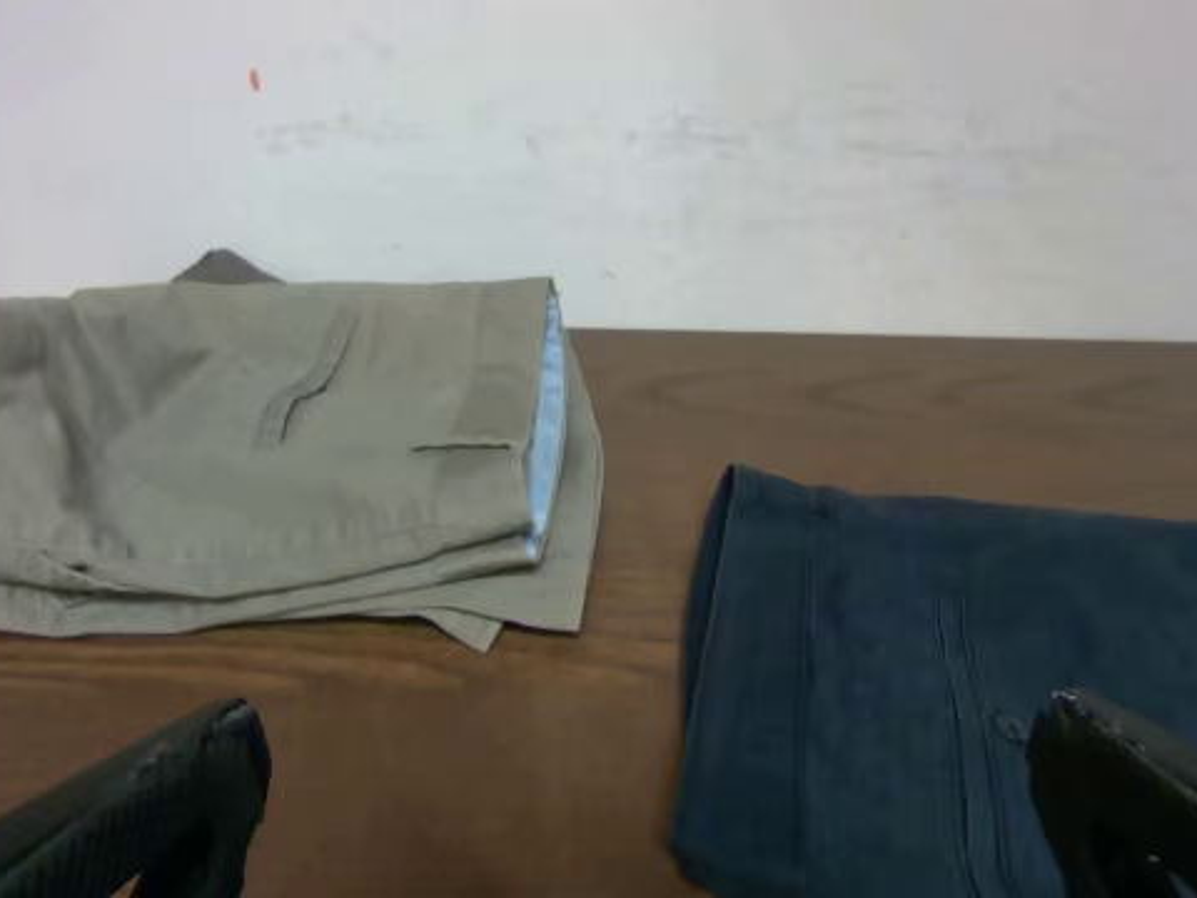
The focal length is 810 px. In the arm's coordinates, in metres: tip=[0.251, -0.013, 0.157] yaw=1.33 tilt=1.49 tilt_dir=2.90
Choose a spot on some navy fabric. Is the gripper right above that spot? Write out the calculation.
Navy fabric: pixel (898, 614)
Going straight down, the gripper lands: below the picture
Offset right in the picture ≈ 0.117 m
Offset up in the picture ≈ 0.196 m
Picture right, in the arm's axes = (cos(yaw), sin(yaw)) = (cos(1.33), sin(1.33)) = (0.238, 0.971)
Picture up, in the arm's axes = (-sin(yaw), cos(yaw)) = (-0.971, 0.238)
Move = offset right × picture right + offset up × picture up = 0.117 × (0.238, 0.971) + 0.196 × (-0.971, 0.238) = (-0.162, 0.160) m
Goal = tip + move = (0.251, -0.013) + (-0.162, 0.160) = (0.089, 0.147) m
Distance to move = √((-0.162)² + 0.160²) = 0.228 m
Lined up (within 0.02 m)? 0.228 ≥ 0.02, so no
